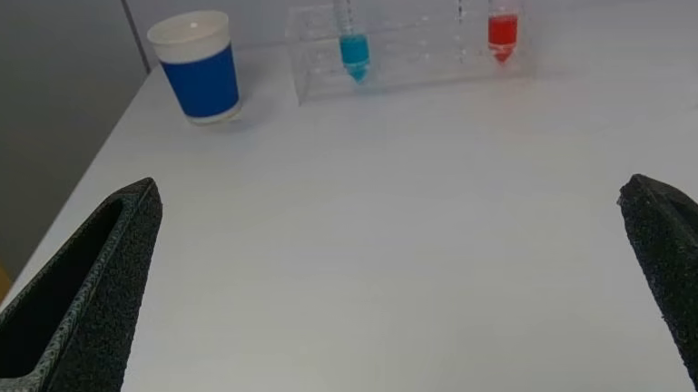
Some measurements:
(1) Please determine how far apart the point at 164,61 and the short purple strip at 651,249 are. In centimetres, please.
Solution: short purple strip not visible
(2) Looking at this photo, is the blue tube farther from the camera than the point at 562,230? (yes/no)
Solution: yes
